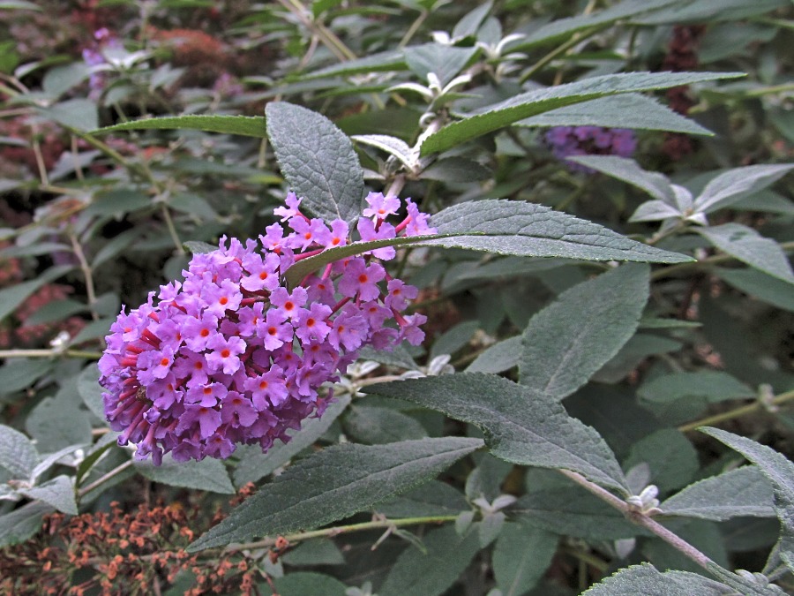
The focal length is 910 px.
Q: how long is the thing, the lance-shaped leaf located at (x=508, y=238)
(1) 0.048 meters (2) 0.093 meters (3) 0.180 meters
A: (2) 0.093 meters
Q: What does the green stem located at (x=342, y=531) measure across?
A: 0.002 meters
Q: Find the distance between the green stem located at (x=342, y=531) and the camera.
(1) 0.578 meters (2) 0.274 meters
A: (2) 0.274 meters
